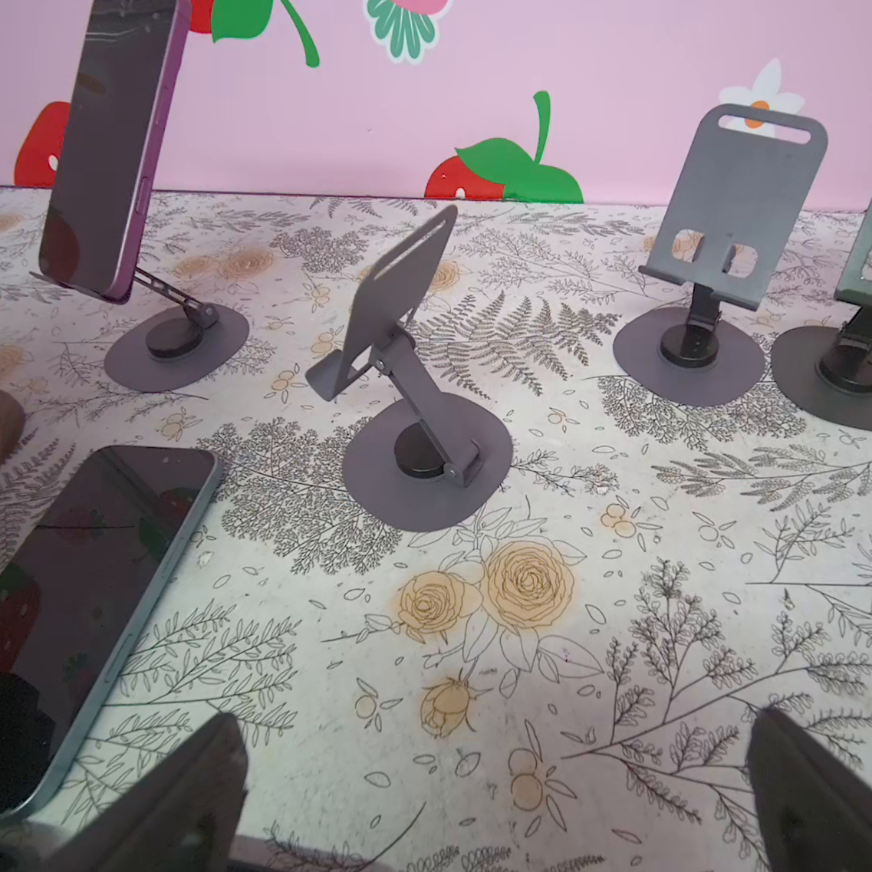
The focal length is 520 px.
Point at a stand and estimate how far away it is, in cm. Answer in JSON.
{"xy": [692, 359], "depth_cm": 29.8}
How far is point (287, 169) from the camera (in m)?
0.497
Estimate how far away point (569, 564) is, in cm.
22.5
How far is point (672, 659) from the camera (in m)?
0.198
